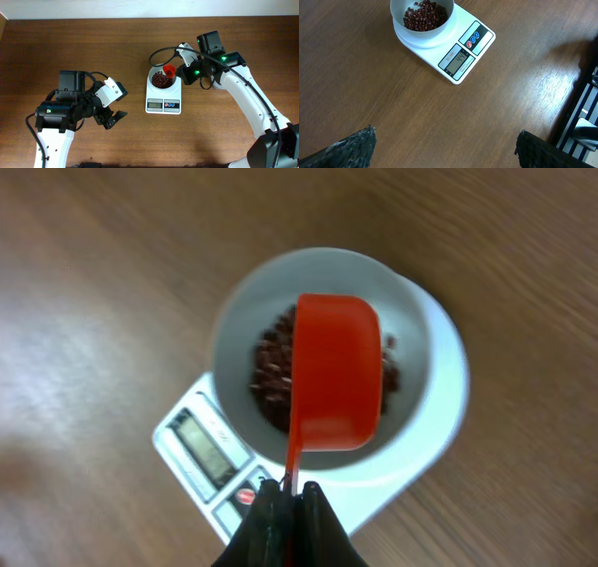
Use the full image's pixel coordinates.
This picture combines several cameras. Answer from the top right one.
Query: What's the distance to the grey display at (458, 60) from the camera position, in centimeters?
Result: Somewhere near 33.2 cm.
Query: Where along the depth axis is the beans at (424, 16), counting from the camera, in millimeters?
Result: Maybe 322 mm.
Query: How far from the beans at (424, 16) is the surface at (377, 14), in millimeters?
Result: It comes to 139 mm.
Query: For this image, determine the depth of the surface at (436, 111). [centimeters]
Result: I'd estimate 32.6 cm.
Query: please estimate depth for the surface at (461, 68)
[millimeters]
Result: I'd estimate 330 mm.
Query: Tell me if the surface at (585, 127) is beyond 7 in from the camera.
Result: Yes.
